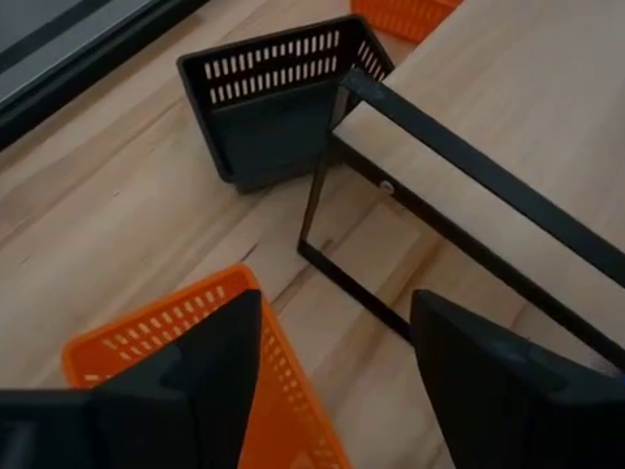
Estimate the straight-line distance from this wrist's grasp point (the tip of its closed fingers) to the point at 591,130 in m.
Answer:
0.187

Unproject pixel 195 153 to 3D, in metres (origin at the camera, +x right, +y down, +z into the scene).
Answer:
(-0.095, -0.066, 0.341)

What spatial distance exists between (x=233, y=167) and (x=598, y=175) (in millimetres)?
245

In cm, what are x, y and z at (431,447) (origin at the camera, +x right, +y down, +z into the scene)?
(8.0, 14.3, 28.2)

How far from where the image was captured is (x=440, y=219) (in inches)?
7.34

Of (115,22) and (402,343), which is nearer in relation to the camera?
(402,343)

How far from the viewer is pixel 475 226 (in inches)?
7.15

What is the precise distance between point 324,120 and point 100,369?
257 mm

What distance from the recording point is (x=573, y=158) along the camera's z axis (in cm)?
20.9

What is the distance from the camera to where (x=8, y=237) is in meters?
0.297

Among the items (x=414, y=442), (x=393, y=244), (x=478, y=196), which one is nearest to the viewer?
(x=478, y=196)

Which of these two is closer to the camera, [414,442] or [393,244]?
[414,442]

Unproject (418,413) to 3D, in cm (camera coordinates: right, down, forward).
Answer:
(7.3, 12.3, 28.9)

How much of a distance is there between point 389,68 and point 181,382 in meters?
0.336

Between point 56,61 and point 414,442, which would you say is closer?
point 414,442

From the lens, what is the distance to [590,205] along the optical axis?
19.9 cm

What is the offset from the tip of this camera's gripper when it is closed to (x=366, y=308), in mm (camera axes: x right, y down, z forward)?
(32, 34, 202)

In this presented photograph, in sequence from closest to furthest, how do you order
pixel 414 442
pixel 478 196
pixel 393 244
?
pixel 478 196 → pixel 414 442 → pixel 393 244

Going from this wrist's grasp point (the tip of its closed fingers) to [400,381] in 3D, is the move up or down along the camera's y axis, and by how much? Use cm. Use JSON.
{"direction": "down", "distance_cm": 8.3}

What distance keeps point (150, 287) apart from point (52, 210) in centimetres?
9.7

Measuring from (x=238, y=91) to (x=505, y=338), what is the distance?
1.086 ft

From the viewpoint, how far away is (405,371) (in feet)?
0.978

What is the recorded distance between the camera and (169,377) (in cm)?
6.1

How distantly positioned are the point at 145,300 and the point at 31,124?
0.587 feet

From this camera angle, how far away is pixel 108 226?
1.017 ft

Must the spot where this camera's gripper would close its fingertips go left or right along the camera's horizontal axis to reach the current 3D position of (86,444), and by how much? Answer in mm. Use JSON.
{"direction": "left", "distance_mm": 26}

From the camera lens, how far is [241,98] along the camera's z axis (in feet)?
1.191
